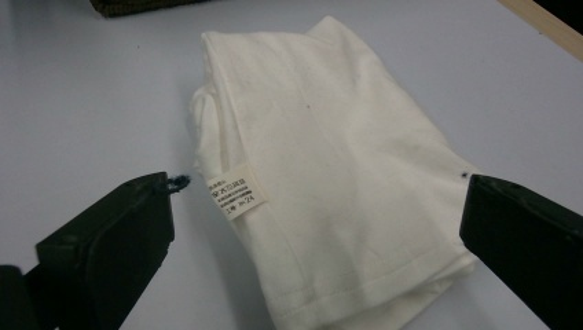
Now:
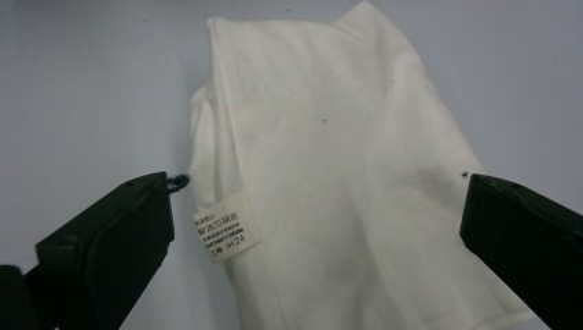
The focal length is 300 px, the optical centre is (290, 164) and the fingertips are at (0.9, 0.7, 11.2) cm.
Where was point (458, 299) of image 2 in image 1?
[439, 236]
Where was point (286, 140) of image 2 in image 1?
[279, 120]
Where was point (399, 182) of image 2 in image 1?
[376, 150]
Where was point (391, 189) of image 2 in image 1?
[370, 156]
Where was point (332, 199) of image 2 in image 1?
[323, 164]
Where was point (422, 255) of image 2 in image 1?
[405, 205]
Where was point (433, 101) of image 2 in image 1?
[394, 87]
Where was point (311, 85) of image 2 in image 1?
[294, 79]
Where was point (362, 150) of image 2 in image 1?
[342, 128]
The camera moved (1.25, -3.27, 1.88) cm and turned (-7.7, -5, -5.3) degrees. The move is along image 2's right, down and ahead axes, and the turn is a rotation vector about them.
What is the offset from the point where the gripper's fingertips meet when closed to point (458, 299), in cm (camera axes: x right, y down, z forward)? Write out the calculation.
Same point in image 1: (439, 236)
Lens distortion: small
Without the rotation = (439, 236) rotated by (7.7, 5, 5.3) degrees = (463, 212)
Disparity in y = 212 - 299 = -87 px
Pixels from centre = 212 - 164 = 48 px
Depth = (focal length × move down - pixels from centre × move ahead) / disparity = (300 × (-3.27) - 48 × 1.88) / (-87) = (-981 - 90.24) / (-87) = -1071.24 / (-87) = 12.3 cm
Right of the camera = (x - centre x) × depth / focal length = (458 - 290) × 12.3 / 300 = 6.9 cm
Down from the camera = (y - centre y) × depth / focal length = (299 - 164) × 12.3 / 300 = 5.5 cm
Offset = (right, down, depth) - fingertips = (6.9, 5.5, 12.3) - (0.9, 0.7, 11.2) = (6.0, 4.8, 1.1) cm
Between the fingers? no
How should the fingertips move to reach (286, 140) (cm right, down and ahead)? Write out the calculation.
Same point in image 1: (279, 120)
Lens distortion: small
Without the rotation = (279, 120) rotated by (7.7, 5, 5.3) degrees = (311, 78)
Disparity in y = 78 - 140 = -62 px
Pixels from centre = 78 - 164 = -86 px
Depth = (focal length × move down - pixels from centre × move ahead) / disparity = (300 × (-3.27) - (-86) × 1.88) / (-62) = (-981 - (-161.68)) / (-62) = -819.32 / (-62) = 13.2 cm
Right of the camera = (x - centre x) × depth / focal length = (286 - 290) × 13.2 / 300 = -0.2 cm
Down from the camera = (y - centre y) × depth / focal length = (140 - 164) × 13.2 / 300 = -1.1 cm
Offset = (right, down, depth) - fingertips = (-0.2, -1.1, 13.2) - (0.9, 0.7, 11.2) = (-1.1, -1.8, 2.0) cm
Between the fingers? no
